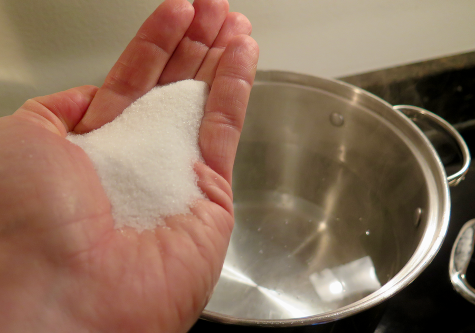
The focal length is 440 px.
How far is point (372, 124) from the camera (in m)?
0.37
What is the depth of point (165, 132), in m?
0.28
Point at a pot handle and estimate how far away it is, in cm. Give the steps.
Location: (447, 129)
Edges: (410, 105), (467, 170)
Span in pixels = √((467 - 410)² + (170 - 105)²) = 86 px
Actual span ≈ 6.9 cm
Depth = focal length · actual span / span in pixels = 440 · 6.9 / 86 = 35.3 cm
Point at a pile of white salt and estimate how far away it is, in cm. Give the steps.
Location: (150, 155)
Edges: (120, 227), (180, 81)
Span in pixels = √((180 - 120)² + (227 - 81)²) = 158 px
Actual span ≈ 9.5 cm
Depth = focal length · actual span / span in pixels = 440 · 9.5 / 158 = 26.5 cm
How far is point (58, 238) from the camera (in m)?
0.22
